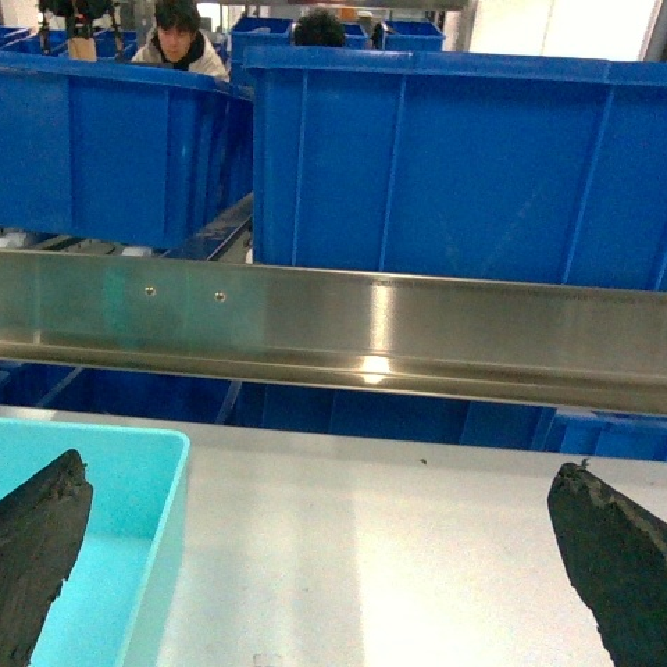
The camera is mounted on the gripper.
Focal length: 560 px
- Which way must you shift to be aligned with the royal-blue crate at x=463, y=166: left or right?
= right
- 24 cm forward along the gripper axis — would that still leave it short of the royal-blue crate at x=463, y=166?
= Yes.
